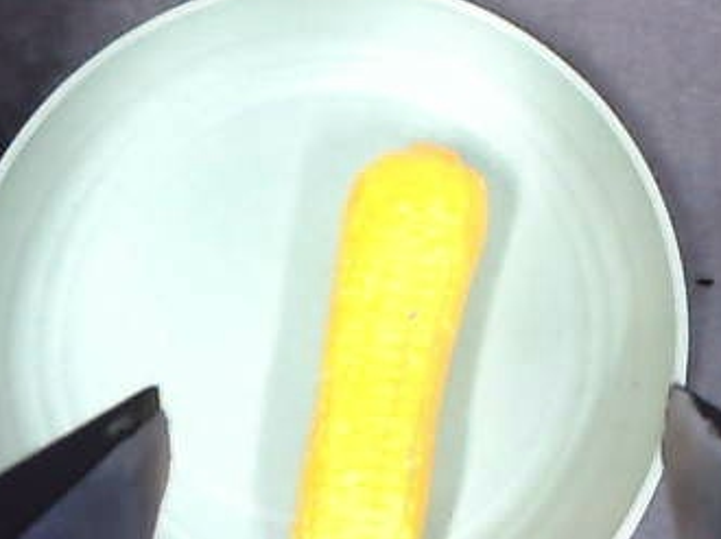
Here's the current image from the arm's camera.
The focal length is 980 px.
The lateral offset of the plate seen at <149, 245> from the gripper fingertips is 3.1 inches left.
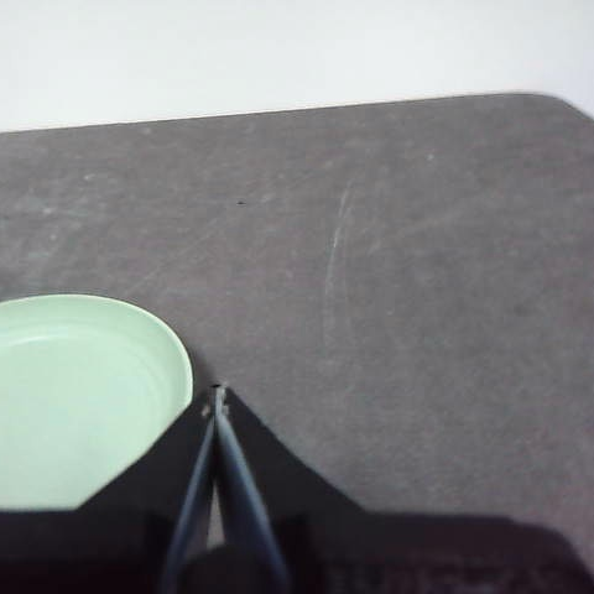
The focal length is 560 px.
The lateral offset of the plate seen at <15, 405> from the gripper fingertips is 4.4 inches left.
